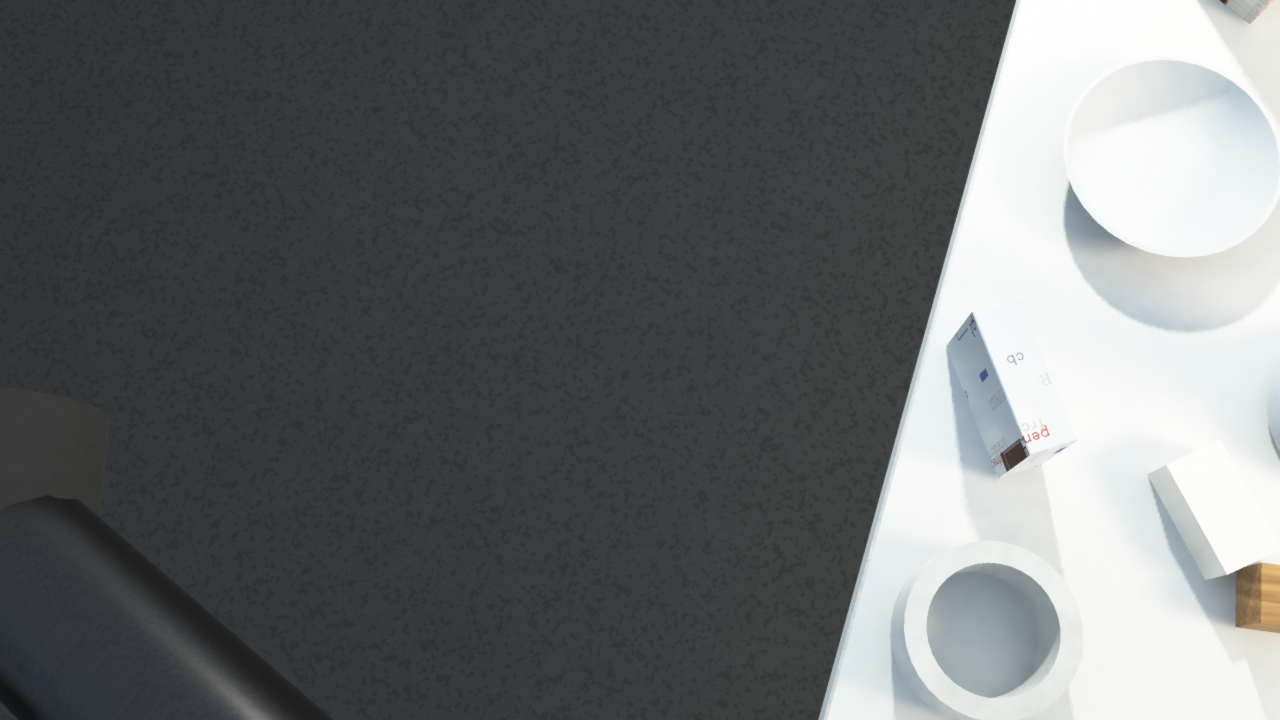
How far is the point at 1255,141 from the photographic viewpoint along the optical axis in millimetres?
846

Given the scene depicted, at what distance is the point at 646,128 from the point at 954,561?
1260 mm

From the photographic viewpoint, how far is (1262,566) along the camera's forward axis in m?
0.760

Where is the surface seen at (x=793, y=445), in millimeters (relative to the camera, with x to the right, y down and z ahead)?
(210, 117, 1783)

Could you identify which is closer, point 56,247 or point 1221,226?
point 1221,226

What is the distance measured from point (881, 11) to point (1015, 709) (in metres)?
1.431

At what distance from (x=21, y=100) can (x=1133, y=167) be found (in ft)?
5.504

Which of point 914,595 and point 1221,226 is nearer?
point 914,595

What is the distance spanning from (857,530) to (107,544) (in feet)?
4.553

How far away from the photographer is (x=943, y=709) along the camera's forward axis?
2.479 feet

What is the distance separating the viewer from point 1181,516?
789 millimetres

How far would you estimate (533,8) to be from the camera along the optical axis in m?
1.970

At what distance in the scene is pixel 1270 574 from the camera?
75.9cm

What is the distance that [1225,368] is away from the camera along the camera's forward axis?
32.61 inches

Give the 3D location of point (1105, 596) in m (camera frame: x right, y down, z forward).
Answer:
(0.283, 0.144, 0.792)

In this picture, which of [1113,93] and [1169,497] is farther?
[1113,93]

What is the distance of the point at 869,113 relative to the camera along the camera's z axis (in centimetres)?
191.3

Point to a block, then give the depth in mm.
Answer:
(1214, 511), 772 mm
